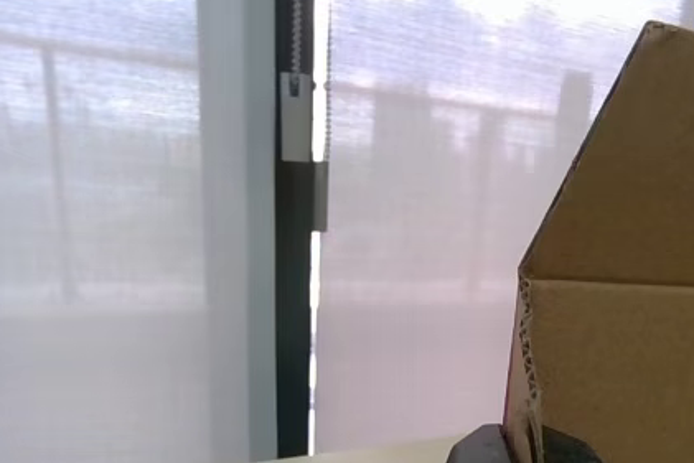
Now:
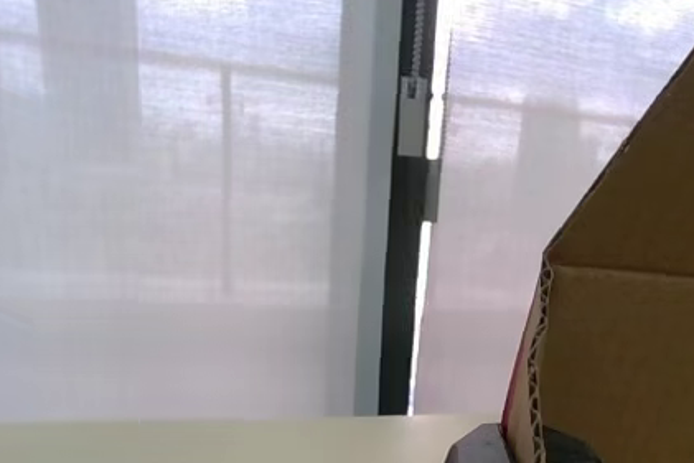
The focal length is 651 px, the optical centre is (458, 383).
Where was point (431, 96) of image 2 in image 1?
[313, 89]
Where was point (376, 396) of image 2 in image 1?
[272, 424]
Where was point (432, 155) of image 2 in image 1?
[318, 154]
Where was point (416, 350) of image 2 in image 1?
[312, 369]
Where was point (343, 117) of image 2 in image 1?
[212, 116]
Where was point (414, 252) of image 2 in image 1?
[303, 264]
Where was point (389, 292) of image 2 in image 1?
[279, 309]
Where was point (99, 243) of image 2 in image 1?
out of view
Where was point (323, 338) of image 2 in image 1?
[207, 366]
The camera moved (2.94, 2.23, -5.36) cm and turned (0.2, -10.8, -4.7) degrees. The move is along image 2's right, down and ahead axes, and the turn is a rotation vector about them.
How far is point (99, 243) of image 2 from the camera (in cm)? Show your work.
Match in image 1: out of view, so can't triangulate
Depth ~ 67.2 cm
